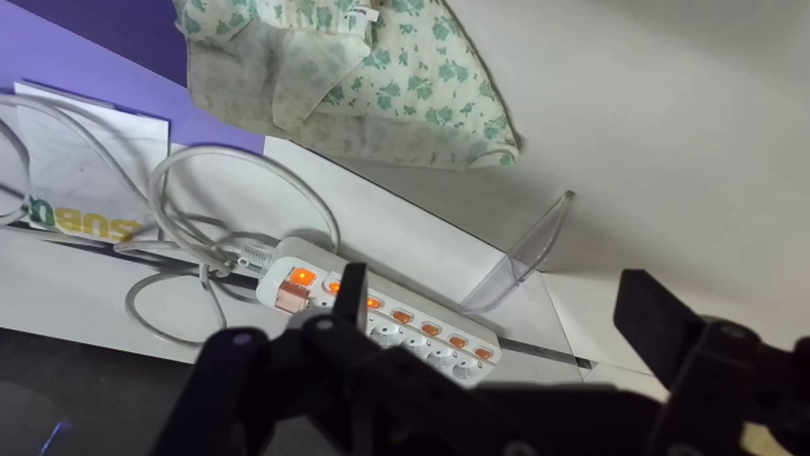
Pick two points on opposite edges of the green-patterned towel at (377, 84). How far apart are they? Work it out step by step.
Real size ≈ 26.2 cm
Opposite edges: (188, 84), (491, 84)
Apparent size = 491 - 188 = 303 px
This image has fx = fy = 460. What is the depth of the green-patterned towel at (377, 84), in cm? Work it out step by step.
Distance = focal length · real size / apparent size = 460 · 26.2 / 303 = 39.8 cm
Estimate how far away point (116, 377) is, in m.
0.595
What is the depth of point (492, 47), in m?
0.416
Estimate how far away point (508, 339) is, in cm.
58.9
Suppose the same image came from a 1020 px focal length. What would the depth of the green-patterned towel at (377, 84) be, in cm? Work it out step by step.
Distance = focal length · real size / apparent size = 1020 · 26.2 / 303 = 88.2 cm
